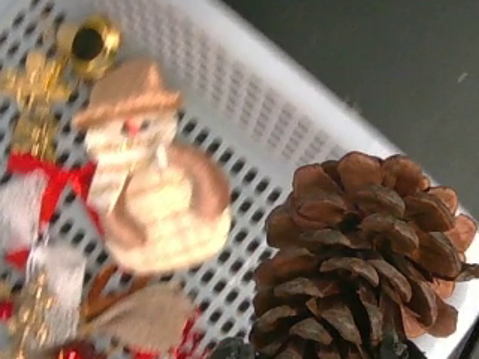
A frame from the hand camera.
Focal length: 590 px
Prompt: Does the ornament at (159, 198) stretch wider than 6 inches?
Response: No.

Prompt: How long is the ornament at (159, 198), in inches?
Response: 5

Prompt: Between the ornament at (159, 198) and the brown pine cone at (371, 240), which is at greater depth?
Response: ornament

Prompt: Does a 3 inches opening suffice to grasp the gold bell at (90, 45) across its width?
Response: Yes.

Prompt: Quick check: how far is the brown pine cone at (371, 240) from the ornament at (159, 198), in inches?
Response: 10

